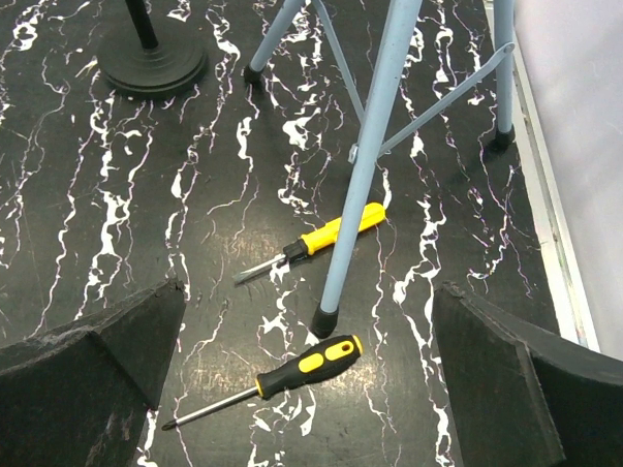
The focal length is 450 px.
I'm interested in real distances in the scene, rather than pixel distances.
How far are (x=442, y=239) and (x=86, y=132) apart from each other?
35.9 cm

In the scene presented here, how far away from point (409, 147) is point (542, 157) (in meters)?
0.153

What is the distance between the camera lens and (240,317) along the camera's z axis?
371 millimetres

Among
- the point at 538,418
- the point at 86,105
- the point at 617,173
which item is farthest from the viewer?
the point at 86,105

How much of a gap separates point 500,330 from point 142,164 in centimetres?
40.2

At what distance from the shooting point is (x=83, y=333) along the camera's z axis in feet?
0.312

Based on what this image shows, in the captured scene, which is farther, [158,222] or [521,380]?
[158,222]

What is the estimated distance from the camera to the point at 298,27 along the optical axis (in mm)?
532

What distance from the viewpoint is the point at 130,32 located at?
485 millimetres

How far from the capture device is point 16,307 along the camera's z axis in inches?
14.32

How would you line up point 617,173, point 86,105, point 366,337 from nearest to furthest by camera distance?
point 366,337, point 617,173, point 86,105

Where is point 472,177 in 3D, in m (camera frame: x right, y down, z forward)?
(0.164, -0.057, 0.450)

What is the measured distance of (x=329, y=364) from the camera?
0.336m

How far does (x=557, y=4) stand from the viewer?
1.680 feet

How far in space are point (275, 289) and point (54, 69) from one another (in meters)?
0.338

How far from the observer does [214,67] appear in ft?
1.619

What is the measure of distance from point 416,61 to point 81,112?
1.208ft

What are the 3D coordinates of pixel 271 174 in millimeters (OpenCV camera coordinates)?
(-39, -57, 437)

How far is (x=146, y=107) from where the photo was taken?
46.3cm

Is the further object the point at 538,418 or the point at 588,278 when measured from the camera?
the point at 588,278

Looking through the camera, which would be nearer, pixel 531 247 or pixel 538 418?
pixel 538 418

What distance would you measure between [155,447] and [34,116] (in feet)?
1.109

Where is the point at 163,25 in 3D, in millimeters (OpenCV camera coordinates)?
(-164, -232, 504)
